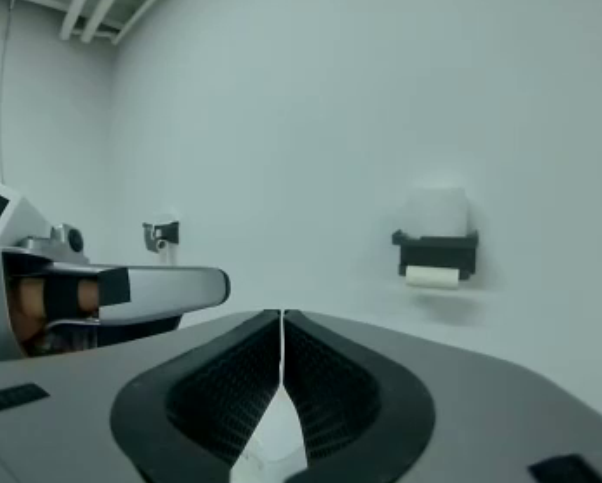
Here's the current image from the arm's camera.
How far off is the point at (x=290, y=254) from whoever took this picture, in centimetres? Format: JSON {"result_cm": 77.2}
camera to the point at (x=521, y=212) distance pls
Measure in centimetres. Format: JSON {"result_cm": 44.4}
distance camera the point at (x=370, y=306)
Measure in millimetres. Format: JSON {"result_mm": 663}
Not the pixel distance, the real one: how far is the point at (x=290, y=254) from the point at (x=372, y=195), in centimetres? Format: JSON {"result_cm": 29.5}
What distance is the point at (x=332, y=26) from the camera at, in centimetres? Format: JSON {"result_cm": 57.6}
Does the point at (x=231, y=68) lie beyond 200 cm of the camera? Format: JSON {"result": false}
